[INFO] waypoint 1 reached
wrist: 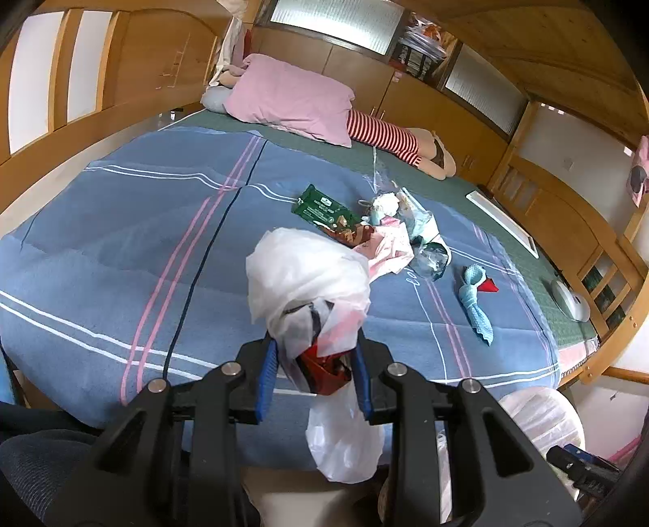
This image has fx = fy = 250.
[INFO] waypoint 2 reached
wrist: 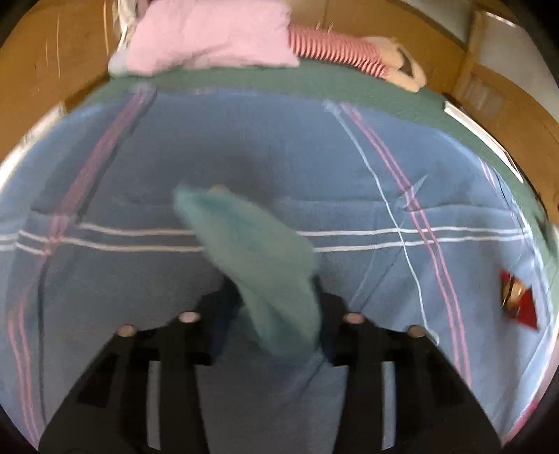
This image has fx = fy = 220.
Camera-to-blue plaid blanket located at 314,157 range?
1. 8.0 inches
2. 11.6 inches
1
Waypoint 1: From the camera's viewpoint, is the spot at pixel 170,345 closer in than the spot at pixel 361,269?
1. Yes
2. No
2
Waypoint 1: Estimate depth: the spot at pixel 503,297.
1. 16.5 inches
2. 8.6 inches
1
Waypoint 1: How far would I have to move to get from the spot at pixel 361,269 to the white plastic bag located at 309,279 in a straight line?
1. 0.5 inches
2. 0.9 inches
2
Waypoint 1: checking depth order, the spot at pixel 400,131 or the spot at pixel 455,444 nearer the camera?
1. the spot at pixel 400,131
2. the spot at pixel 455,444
2
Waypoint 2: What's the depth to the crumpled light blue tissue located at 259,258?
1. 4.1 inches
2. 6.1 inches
1
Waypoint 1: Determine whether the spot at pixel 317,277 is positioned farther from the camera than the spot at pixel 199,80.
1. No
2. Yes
1
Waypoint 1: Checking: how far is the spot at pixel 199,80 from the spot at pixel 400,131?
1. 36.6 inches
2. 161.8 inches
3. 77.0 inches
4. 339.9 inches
1
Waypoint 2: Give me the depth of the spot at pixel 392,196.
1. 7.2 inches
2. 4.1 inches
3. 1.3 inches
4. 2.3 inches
1
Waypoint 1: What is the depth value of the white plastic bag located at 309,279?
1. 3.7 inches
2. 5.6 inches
1
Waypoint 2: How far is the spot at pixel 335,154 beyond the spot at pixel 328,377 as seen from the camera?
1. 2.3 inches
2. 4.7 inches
2
